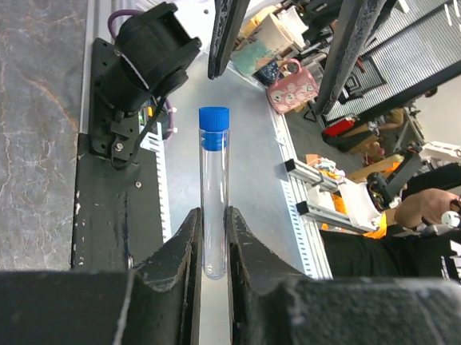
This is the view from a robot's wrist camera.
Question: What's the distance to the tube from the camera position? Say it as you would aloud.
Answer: Twelve centimetres.

